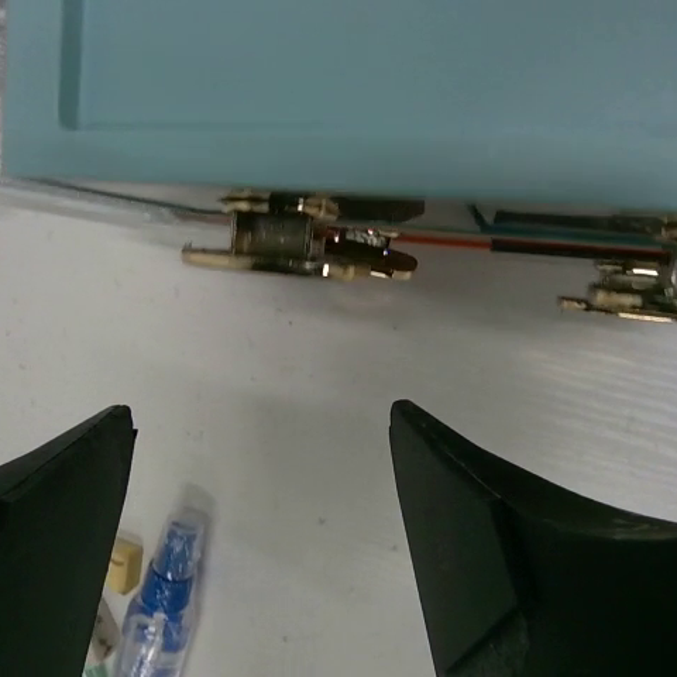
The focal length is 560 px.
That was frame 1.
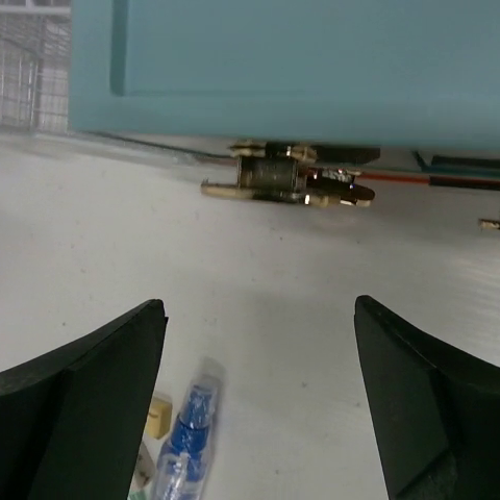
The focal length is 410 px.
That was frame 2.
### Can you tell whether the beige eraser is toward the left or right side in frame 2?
left

